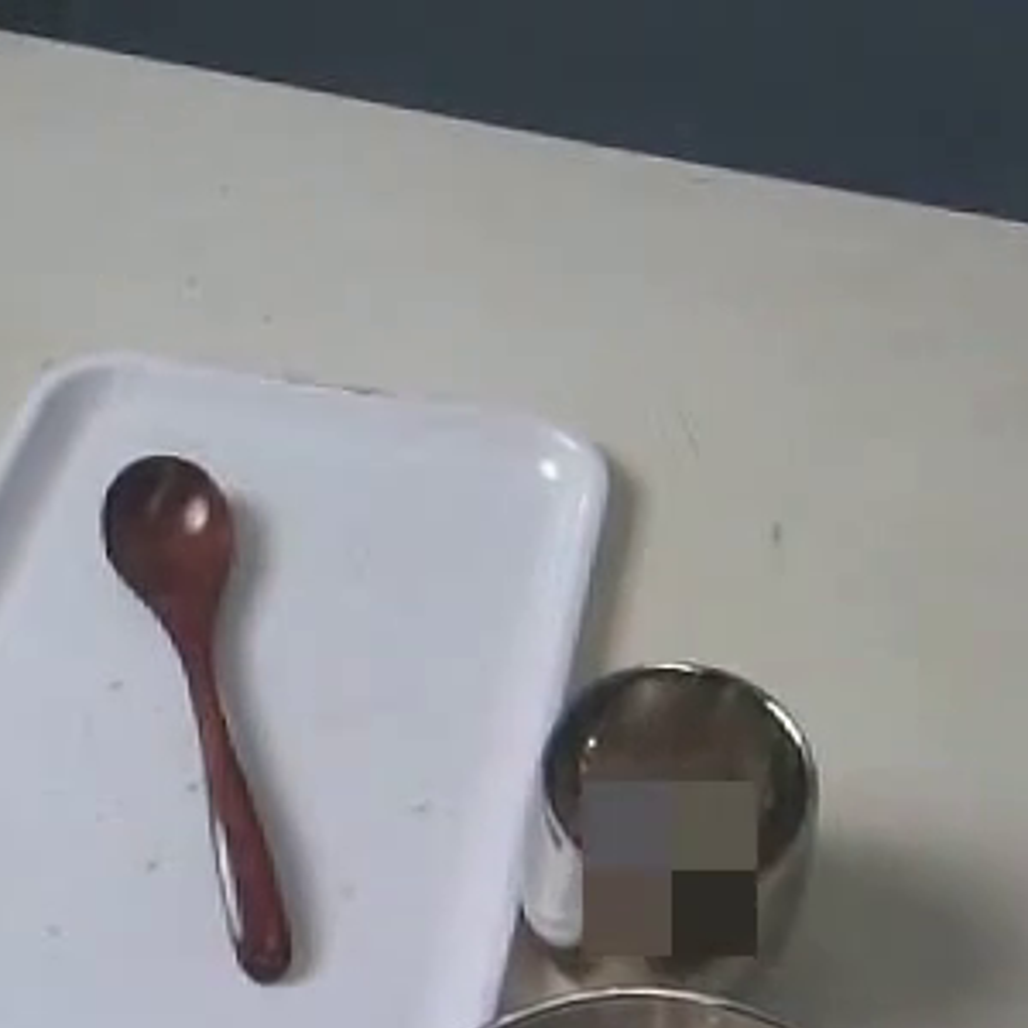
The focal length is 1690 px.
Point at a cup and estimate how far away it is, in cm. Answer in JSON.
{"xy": [676, 806], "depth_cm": 41.2}
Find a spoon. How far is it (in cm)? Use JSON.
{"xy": [166, 512], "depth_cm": 52.0}
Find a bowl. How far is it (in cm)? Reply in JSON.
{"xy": [608, 1019], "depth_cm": 38.2}
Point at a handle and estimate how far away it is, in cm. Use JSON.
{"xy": [255, 916], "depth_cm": 44.7}
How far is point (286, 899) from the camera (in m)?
0.46
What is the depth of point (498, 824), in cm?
47.2
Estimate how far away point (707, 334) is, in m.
0.59
